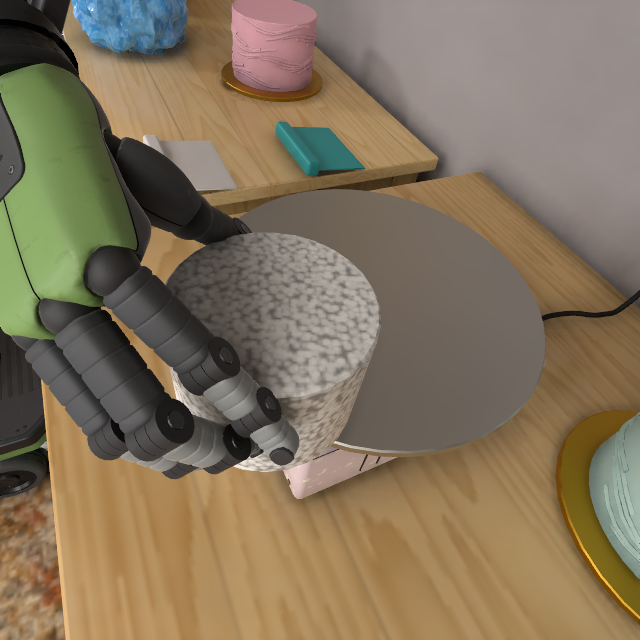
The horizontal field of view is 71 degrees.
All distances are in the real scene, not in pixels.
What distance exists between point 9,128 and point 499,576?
1.319ft

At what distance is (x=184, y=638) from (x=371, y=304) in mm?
259

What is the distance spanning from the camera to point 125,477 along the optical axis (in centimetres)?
35.4

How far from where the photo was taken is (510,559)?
0.35m

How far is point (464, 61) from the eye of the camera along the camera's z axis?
28.16 inches

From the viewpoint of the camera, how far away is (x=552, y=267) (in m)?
0.59

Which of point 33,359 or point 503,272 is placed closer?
point 33,359

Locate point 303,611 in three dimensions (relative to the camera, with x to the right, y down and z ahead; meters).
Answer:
(-0.012, 0.203, 0.310)

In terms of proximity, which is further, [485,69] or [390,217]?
[485,69]

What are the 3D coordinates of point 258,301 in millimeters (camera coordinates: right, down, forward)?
(-28, -8, 200)

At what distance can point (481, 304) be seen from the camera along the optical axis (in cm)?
37.5

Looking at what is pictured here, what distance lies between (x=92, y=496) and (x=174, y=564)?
8.4cm

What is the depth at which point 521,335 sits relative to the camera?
1.171ft

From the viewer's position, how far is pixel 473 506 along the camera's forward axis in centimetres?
37.2

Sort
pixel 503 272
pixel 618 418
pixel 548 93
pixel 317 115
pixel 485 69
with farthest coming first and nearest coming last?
pixel 317 115 > pixel 485 69 > pixel 548 93 > pixel 618 418 > pixel 503 272

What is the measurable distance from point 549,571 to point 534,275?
35.9 cm

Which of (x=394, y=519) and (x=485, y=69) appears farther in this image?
(x=485, y=69)

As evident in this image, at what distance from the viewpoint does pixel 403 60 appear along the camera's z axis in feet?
2.77

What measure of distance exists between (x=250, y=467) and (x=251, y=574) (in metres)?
0.15

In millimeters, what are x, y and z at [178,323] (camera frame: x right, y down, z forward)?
(-45, 1, 143)

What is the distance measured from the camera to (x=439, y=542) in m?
0.35

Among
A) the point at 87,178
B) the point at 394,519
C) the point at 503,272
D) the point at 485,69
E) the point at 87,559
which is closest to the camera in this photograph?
the point at 87,178

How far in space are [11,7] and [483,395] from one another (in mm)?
321
